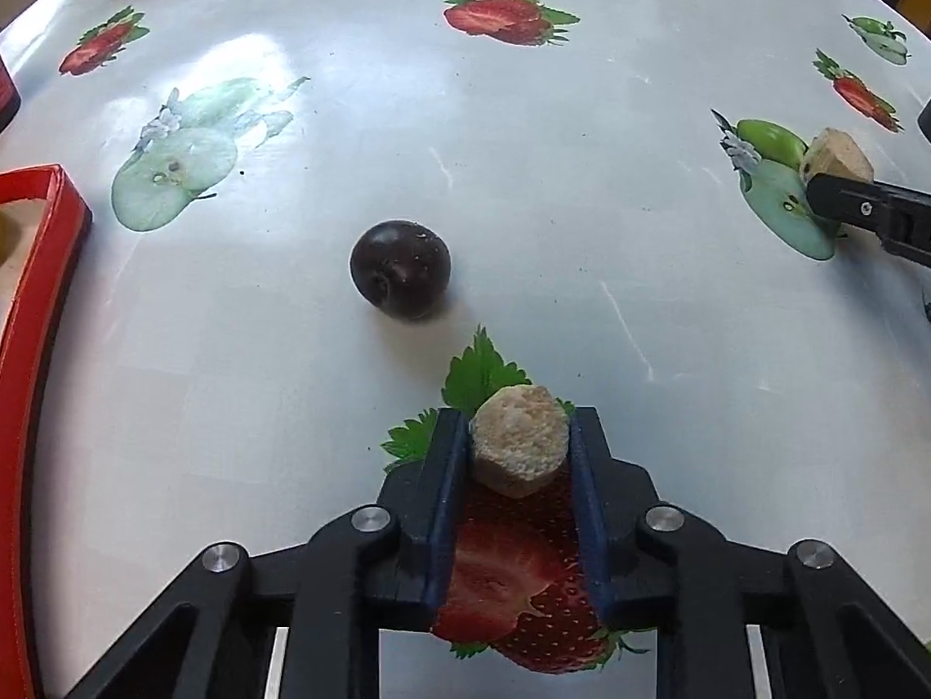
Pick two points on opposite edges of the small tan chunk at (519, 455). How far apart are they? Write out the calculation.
Physical size ≈ 2.8 cm
Edges: (519, 384), (519, 499)
Size in the image = 499 - 384 = 115 px
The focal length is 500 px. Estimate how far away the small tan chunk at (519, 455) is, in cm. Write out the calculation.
Depth = focal length · physical size / size in the image = 500 · 2.8 / 115 = 12.2 cm
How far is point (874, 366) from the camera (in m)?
0.158
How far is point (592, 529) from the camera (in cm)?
8.0
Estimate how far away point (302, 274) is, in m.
0.147
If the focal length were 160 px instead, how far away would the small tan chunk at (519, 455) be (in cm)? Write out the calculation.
Depth = focal length · physical size / size in the image = 160 · 2.8 / 115 = 3.9 cm
